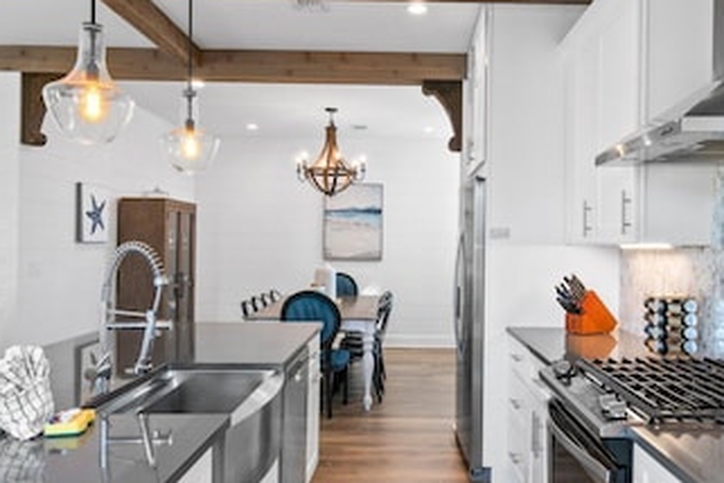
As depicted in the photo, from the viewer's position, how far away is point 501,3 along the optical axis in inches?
155

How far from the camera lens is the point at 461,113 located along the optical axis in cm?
581

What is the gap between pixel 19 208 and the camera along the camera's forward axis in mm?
5941

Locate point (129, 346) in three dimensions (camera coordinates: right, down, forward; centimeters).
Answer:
(-93, 43, 296)

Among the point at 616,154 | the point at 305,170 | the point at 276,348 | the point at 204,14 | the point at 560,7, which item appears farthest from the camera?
the point at 305,170

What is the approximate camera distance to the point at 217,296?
9.56 m

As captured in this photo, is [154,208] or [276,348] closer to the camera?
[276,348]

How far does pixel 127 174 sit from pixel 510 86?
5160mm

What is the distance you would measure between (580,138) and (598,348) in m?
1.10

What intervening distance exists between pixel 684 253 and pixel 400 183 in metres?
6.35

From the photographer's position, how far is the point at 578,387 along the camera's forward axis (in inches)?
87.8

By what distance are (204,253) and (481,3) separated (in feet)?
21.2

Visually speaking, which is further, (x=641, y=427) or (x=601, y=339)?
(x=601, y=339)

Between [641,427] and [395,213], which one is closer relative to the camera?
[641,427]

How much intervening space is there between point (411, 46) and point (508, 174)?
6.01ft

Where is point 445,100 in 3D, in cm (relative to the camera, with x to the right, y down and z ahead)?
(69, -114, 569)

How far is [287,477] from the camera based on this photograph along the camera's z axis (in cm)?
294

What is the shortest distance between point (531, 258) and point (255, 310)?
319 centimetres

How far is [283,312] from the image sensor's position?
5.57 metres

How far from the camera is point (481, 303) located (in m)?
4.02

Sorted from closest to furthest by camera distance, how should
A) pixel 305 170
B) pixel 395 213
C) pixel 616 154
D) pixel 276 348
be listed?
pixel 616 154 → pixel 276 348 → pixel 305 170 → pixel 395 213

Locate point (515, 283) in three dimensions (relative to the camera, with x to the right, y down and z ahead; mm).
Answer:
(877, 236, 3945)

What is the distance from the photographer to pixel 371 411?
5683mm
